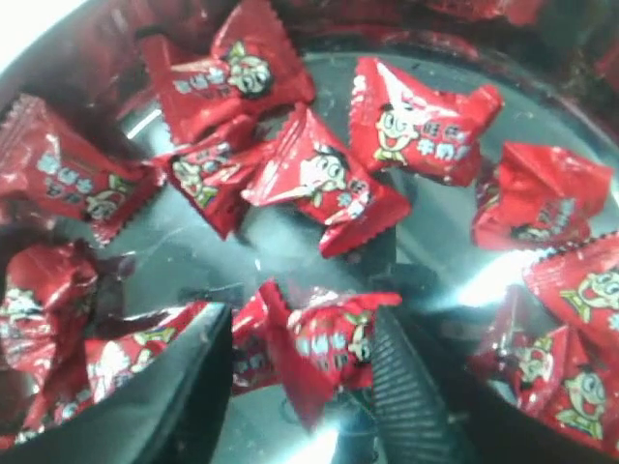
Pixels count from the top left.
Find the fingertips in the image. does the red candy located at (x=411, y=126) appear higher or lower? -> Higher
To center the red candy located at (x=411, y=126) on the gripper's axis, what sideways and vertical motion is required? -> Right 2.6 cm; up 5.1 cm
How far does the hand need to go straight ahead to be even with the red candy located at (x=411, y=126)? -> 1.7 cm
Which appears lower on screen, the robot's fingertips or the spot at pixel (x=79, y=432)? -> The spot at pixel (x=79, y=432)
